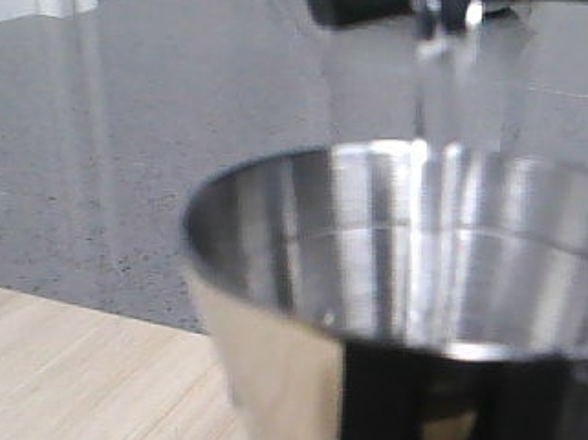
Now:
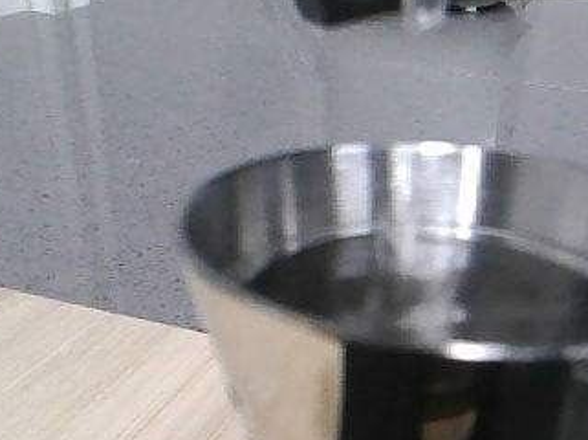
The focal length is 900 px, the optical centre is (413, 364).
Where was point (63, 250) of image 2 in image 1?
[70, 252]
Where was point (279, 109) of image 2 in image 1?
[285, 113]
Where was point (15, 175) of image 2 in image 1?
[22, 177]
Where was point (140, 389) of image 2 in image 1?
[146, 392]
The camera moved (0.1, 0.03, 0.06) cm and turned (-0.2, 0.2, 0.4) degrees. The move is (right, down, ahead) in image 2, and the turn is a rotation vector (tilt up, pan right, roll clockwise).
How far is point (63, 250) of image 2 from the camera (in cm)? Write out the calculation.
In image 1: (70, 252)
Lens distortion: small
With the camera's turn undone = (70, 252) rotated by (0.2, -0.2, -0.4) degrees = (65, 251)
Disparity in x = 65 − 63 = 2 px, too small to triangulate
Estimated depth ≈ 39.1 cm
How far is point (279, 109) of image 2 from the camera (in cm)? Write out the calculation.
In image 1: (285, 113)
Lens distortion: small
With the camera's turn undone = (285, 113) rotated by (0.2, -0.2, -0.4) degrees = (280, 110)
Disparity in x = 280 − 279 = 1 px, too small to triangulate
Estimated depth ≈ 58.6 cm
